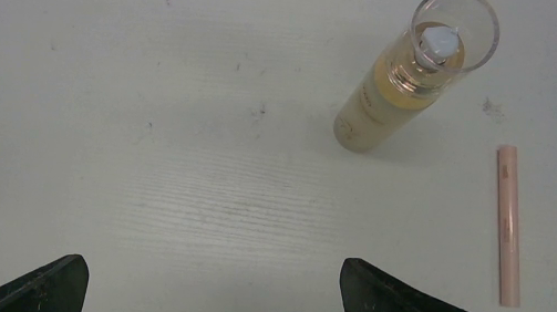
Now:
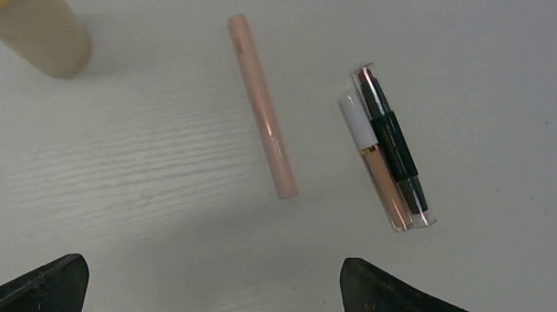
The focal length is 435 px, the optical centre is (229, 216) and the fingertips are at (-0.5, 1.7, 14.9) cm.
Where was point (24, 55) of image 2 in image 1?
[357, 131]
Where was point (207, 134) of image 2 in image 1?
[454, 231]
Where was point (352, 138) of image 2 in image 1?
out of view
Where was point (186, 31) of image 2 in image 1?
[461, 146]
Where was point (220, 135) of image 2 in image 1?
[465, 236]
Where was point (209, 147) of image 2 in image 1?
[453, 242]
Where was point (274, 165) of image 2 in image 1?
[504, 274]
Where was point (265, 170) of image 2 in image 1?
[493, 276]
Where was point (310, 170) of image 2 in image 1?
[534, 290]
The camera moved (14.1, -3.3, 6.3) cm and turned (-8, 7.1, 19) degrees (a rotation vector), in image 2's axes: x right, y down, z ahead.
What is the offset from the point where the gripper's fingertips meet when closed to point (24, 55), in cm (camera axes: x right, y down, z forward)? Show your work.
Same point in image 1: (357, 131)
Lens distortion: small
Without the rotation = (357, 131) rotated by (8, -7.1, -19) degrees = (260, 40)
Disparity in x = 260 - 24 = 236 px
Pixels from centre = 260 - 229 = 31 px
Depth = (focal length * move right - pixels from centre * move ahead) / disparity = (435 * 14.1 - 31 * 6.3) / 236 = (6133.5 - 195.3) / 236 = 5938.2 / 236 = 25.2 cm
Right of the camera = (x - centre x) * depth / focal length = (24 - 229) * 25.2 / 435 = -11.9 cm
Down from the camera = (y - centre y) * depth / focal length = (55 - 216) * 25.2 / 435 = -9.3 cm
Offset = (right, down, depth) - fingertips = (-11.9, -9.3, 25.2) - (-0.5, 1.7, 14.9) = (-11.4, -11.0, 10.3) cm
Would the fingertips close on that exact spot? no
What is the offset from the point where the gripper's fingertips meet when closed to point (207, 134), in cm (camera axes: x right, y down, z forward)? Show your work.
Same point in image 1: (454, 231)
Lens distortion: small
Without the rotation = (454, 231) rotated by (8, -7.1, -19) degrees = (376, 109)
Disparity in x = 376 - 207 = 169 px
Pixels from centre = 376 - 229 = 147 px
Depth = (focal length * move right - pixels from centre * move ahead) / disparity = (435 * 14.1 - 147 * 6.3) / 169 = (6133.5 - 926.1) / 169 = 5207.4 / 169 = 30.8 cm
Right of the camera = (x - centre x) * depth / focal length = (207 - 229) * 30.8 / 435 = -1.6 cm
Down from the camera = (y - centre y) * depth / focal length = (134 - 216) * 30.8 / 435 = -5.8 cm
Offset = (right, down, depth) - fingertips = (-1.6, -5.8, 30.8) - (-0.5, 1.7, 14.9) = (-1.1, -7.5, 15.9) cm
Would the fingertips close on that exact spot? no
